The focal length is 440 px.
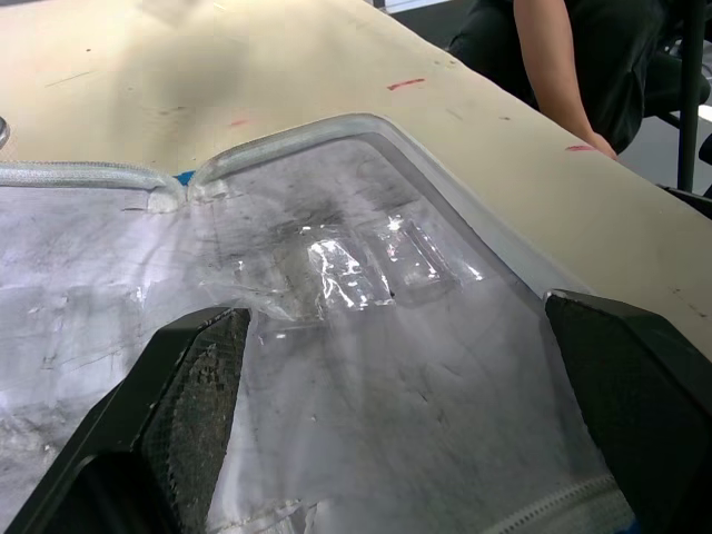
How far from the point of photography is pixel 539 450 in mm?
79

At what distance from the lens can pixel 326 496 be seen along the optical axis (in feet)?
0.263

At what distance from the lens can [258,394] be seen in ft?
0.304

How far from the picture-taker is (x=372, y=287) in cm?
10.8

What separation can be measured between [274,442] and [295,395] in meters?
0.010

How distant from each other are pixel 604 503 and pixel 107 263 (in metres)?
0.123

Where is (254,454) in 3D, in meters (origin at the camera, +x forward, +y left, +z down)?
(0.085, 0.020, 0.037)

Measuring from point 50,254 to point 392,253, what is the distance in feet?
0.309

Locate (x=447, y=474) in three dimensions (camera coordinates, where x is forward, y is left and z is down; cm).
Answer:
(8.1, -1.7, 3.9)

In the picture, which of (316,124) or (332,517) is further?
(316,124)

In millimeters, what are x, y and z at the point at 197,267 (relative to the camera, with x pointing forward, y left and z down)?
(116, 42, 1)

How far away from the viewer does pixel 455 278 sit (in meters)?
0.107

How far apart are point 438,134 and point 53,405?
140 millimetres

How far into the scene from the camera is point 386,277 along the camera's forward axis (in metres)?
0.110

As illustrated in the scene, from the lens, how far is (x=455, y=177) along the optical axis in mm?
132

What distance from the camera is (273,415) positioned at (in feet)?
0.295

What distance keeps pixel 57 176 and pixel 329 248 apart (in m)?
0.101

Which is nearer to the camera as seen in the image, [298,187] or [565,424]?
[565,424]

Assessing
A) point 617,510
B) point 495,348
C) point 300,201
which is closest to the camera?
point 617,510

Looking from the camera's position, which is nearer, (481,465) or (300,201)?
(481,465)

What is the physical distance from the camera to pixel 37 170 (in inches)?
5.85

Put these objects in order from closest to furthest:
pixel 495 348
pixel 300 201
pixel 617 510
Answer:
pixel 617 510 → pixel 495 348 → pixel 300 201
